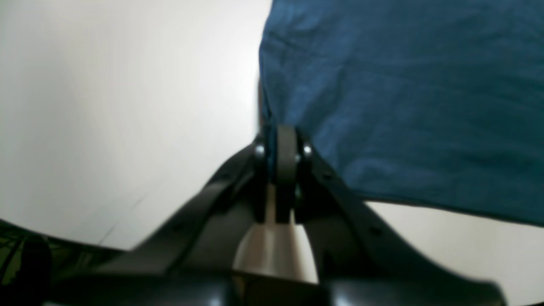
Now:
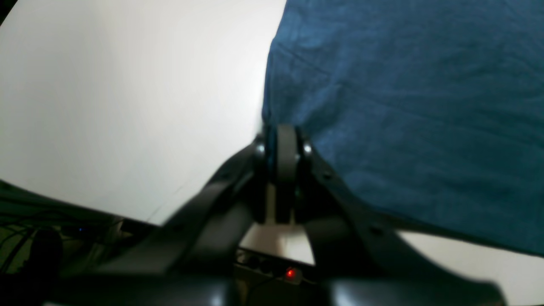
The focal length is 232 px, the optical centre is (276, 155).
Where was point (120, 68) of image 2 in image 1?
[62, 62]
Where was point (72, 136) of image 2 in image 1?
[8, 146]
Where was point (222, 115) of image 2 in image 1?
[186, 111]
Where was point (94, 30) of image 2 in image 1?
[32, 18]
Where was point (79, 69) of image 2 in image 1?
[15, 66]
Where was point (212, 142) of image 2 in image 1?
[175, 144]
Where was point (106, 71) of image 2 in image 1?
[46, 66]
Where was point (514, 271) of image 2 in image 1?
[523, 271]
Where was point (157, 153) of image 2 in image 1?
[111, 161]
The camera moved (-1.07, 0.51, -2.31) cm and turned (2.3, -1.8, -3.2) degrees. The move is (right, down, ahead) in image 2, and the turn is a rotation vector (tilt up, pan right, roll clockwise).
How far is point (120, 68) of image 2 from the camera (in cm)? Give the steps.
Same point in image 1: (62, 62)
Lens distortion: small
Without the rotation = (62, 62) rotated by (-2.3, 1.8, 3.2) degrees = (83, 64)
Disparity in x = 83 - 120 = -37 px
Pixels from centre = 83 - 276 = -193 px
Depth = (focal length * move right - pixels from centre * move ahead) / disparity = (232 * (-1.07) - (-193) * (-2.31)) / (-37) = (-248.24 - 445.83) / (-37) = -694.07 / (-37) = 18.8 cm
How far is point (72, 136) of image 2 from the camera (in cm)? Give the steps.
Same point in image 1: (8, 146)
Lens distortion: too large to triangulate
Depth by eye: about 16.7 cm
